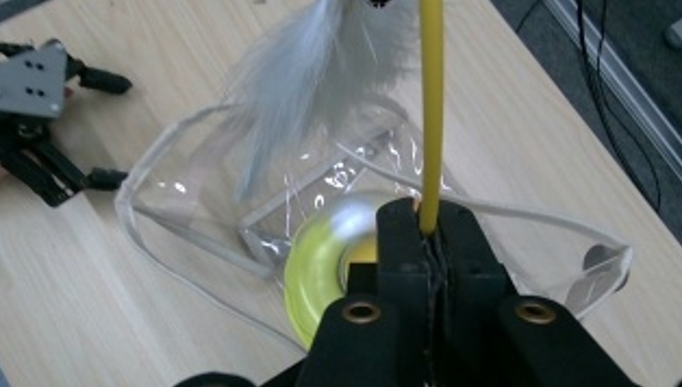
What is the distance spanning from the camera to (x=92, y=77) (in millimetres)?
455

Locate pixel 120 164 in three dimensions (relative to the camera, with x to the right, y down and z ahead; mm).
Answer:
(-215, -28, 482)

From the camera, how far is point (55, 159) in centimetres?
41.8

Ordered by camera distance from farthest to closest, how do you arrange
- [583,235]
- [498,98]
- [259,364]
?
[498,98]
[583,235]
[259,364]

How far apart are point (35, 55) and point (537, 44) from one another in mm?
1149

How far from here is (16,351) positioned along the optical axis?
435mm

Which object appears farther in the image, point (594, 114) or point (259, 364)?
point (594, 114)

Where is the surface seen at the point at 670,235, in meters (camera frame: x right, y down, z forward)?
(0.347, 0.045, 0.467)

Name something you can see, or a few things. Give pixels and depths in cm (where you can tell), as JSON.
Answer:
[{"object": "bench", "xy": [59, 307], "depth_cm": 44.4}, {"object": "feather", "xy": [300, 59]}, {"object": "ring toy", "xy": [316, 268]}, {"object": "yellow wand", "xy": [431, 79]}, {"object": "clear bag", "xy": [190, 192]}]

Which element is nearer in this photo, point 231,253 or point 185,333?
point 231,253

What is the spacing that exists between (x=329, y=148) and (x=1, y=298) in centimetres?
32.7

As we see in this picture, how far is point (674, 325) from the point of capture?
1.457 feet

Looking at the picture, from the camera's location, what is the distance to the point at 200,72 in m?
0.50

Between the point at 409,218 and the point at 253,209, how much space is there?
37.0 centimetres

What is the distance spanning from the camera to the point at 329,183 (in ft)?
1.54

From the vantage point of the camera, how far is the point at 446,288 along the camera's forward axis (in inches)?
3.21

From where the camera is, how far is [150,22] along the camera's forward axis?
51.8 centimetres

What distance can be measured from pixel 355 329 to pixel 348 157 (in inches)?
16.24
